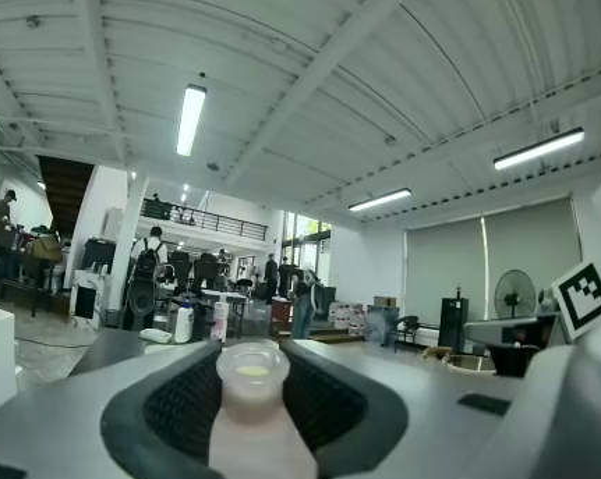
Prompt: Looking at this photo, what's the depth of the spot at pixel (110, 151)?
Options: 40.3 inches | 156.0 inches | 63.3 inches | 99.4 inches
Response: 99.4 inches

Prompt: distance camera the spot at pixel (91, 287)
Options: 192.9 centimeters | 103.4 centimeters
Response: 192.9 centimeters

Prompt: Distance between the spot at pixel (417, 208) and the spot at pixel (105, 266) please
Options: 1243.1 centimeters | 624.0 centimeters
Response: 624.0 centimeters

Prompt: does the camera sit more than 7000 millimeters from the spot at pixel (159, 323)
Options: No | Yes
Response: No

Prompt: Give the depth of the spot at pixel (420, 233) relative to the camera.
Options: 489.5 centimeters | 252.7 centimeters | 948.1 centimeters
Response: 489.5 centimeters

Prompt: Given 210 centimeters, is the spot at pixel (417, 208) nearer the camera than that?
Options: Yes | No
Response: No

